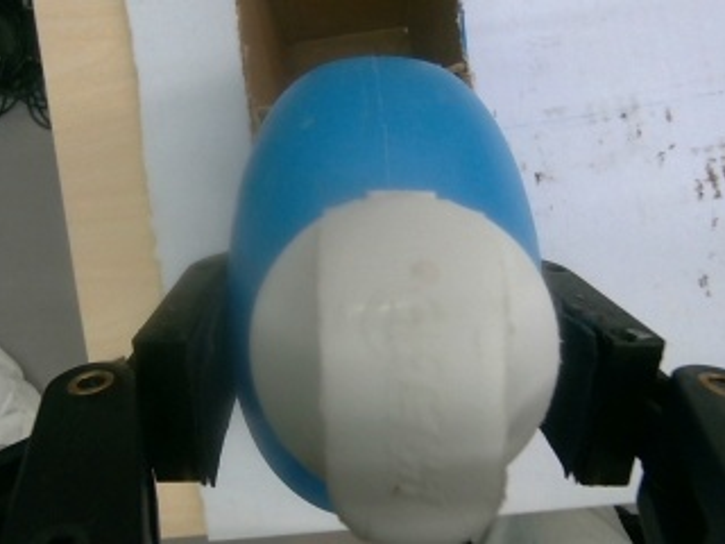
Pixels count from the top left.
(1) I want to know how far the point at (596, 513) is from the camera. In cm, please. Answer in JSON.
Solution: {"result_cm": 54.0}
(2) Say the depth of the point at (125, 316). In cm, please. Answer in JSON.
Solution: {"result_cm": 41.0}
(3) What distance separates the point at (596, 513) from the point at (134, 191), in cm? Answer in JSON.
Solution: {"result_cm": 56.5}
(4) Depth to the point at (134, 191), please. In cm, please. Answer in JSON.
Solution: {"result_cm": 40.3}
